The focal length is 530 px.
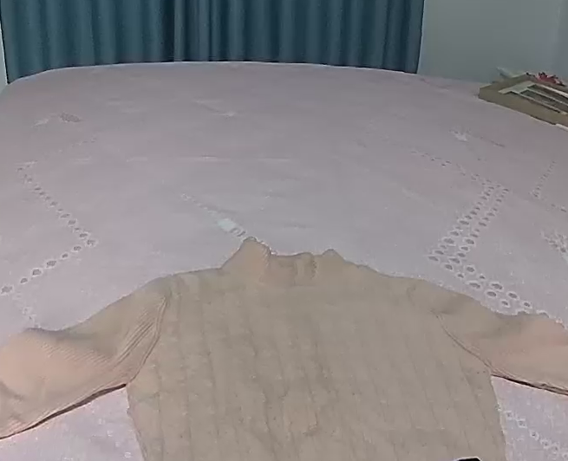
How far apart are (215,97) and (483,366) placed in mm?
1034

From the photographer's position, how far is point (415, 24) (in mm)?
2216

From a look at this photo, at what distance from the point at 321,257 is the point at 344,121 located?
2.096 feet

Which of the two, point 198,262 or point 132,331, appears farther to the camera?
point 198,262

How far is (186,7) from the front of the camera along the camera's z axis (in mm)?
2124

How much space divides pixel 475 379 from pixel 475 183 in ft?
1.832

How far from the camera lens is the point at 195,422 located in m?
0.447

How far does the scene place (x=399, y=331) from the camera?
585 mm

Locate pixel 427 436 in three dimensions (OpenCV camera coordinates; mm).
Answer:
(136, 183, 455)

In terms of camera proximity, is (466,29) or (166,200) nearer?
(166,200)

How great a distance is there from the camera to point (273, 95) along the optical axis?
1419mm

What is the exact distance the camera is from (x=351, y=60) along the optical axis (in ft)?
7.605

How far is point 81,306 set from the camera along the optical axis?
1.926 feet

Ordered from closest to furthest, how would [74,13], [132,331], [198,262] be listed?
[132,331] → [198,262] → [74,13]

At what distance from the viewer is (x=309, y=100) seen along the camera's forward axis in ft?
4.578

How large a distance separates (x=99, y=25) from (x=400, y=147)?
1.633m

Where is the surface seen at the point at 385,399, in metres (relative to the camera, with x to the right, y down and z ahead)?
(0.100, 0.159, 0.492)

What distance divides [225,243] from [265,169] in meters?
0.272

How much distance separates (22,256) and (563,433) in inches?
27.59

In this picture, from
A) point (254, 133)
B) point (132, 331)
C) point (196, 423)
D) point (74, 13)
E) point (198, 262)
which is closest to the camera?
point (196, 423)

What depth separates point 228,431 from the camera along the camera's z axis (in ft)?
1.445

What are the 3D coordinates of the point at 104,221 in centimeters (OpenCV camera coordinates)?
(-26.3, -1.7, 76.5)

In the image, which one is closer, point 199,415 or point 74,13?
point 199,415
